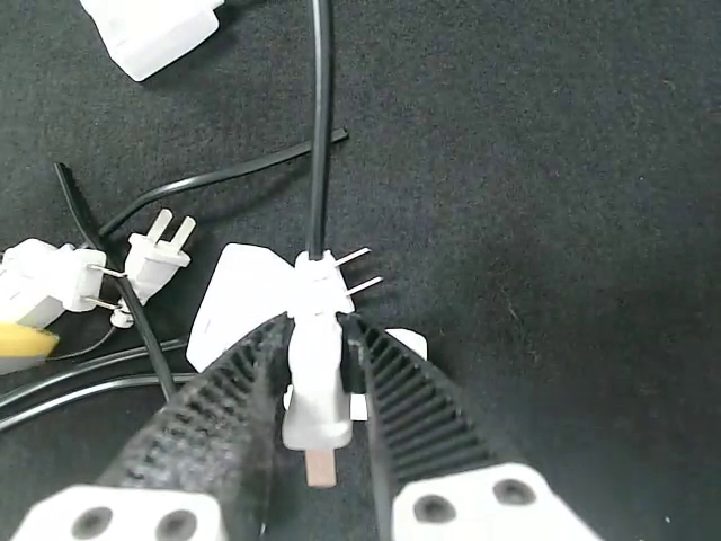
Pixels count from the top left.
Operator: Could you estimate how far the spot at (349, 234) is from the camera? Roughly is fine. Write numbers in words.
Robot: Twenty-one centimetres
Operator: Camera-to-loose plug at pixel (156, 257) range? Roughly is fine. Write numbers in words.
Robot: Twenty centimetres
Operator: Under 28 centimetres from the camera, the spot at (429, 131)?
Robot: Yep
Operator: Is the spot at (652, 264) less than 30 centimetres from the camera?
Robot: Yep
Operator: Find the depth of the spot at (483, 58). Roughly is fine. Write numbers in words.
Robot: Twenty-one centimetres
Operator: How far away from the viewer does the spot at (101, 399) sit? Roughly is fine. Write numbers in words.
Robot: Twenty-one centimetres
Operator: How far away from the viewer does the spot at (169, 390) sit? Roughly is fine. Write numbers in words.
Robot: Nineteen centimetres
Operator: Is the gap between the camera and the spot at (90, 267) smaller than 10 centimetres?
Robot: Nope
